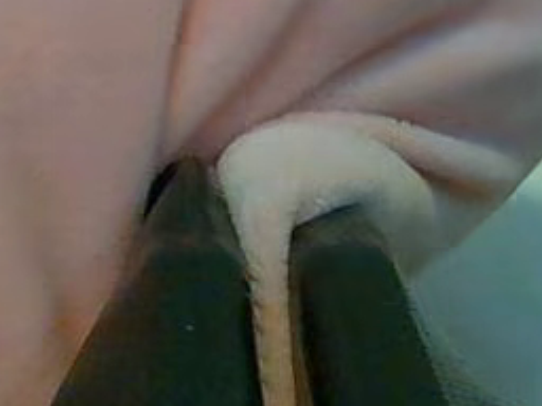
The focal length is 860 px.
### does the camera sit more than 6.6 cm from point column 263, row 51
yes

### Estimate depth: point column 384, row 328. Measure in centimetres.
about 7.1 cm

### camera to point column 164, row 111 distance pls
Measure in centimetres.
about 9.7 cm

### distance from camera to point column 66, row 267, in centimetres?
about 9.2 cm

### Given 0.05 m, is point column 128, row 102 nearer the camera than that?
no

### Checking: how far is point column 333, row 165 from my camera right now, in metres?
about 0.098 m

